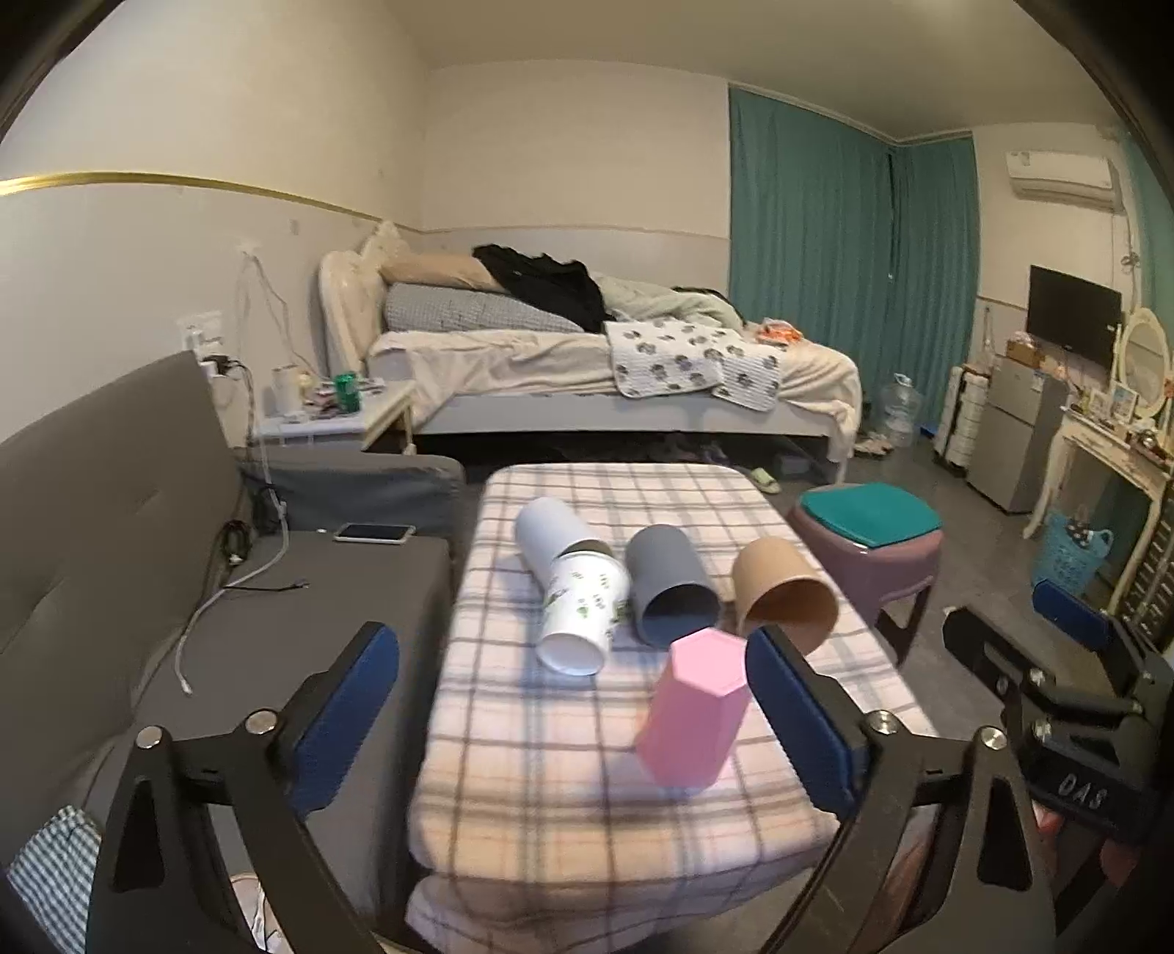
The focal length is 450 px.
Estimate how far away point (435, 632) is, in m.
0.698
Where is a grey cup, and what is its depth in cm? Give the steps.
Pixel: (687, 601)
Edge pixels: (630, 599), (702, 565)
Apparent size = sqrt((702 - 630)^2 + (599 - 565)^2) = 80 px
True size: about 6.4 cm
Distance from the camera = focal length * true size / apparent size = 450 * 6.4 / 80 = 36.0 cm
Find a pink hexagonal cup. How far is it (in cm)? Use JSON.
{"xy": [687, 737], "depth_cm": 22.6}
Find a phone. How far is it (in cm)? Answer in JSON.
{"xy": [393, 534], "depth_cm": 86.1}
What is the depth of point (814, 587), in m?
0.336
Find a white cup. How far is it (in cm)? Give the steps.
Pixel: (585, 601)
Edge pixels: (567, 674), (596, 552)
Apparent size = sqrt((596 - 567)^2 + (674 - 552)^2) = 125 px
True size: about 9.9 cm
Distance from the camera = focal length * true size / apparent size = 450 * 9.9 / 125 = 35.6 cm
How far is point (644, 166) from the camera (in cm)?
237.3
